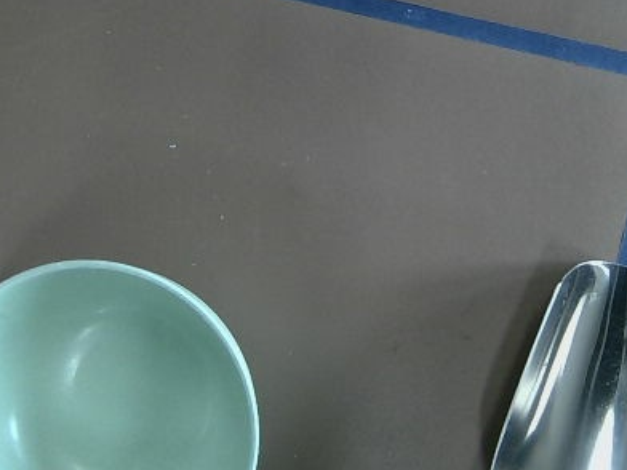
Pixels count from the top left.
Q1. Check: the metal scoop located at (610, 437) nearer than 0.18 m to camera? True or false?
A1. false

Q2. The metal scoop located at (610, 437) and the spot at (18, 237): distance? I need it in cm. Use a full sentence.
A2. The Euclidean distance from the metal scoop located at (610, 437) to the spot at (18, 237) measures 28.1 cm.

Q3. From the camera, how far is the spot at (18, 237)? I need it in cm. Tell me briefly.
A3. The spot at (18, 237) is at a depth of 35.5 cm.

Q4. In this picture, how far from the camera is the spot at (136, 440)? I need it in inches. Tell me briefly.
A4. The spot at (136, 440) sits 14.0 in from the camera.

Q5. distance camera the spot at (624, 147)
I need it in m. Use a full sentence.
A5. From the lens, the spot at (624, 147) is about 0.327 m away.

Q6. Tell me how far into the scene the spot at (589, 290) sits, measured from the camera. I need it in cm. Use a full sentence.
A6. Relative to the camera, the spot at (589, 290) sits at a depth of 32.1 cm.

